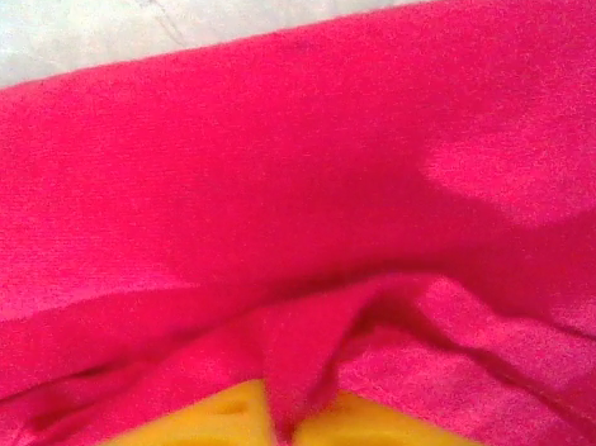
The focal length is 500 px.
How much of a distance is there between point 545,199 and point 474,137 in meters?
0.019

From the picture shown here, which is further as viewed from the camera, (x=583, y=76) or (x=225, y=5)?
(x=225, y=5)

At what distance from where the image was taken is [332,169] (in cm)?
9.8

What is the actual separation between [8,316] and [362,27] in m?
0.103

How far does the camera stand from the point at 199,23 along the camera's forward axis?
0.379 ft

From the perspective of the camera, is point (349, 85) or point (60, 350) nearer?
point (349, 85)

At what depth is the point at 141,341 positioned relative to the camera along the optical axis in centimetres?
11.5

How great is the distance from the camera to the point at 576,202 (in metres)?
0.097

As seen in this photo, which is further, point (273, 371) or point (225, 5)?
point (225, 5)

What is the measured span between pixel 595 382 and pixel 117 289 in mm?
102

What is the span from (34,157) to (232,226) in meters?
0.045

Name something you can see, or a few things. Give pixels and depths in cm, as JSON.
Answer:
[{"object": "red cloth", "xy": [258, 166], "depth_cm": 9.9}]

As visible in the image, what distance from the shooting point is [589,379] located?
10.3 cm

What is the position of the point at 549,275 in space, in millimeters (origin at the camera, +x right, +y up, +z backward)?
(50, -11, -102)

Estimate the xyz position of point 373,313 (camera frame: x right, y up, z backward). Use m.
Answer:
(0.016, -0.019, -0.105)

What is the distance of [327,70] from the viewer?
3.76 inches

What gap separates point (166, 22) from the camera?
117 mm

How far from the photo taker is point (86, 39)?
0.122m
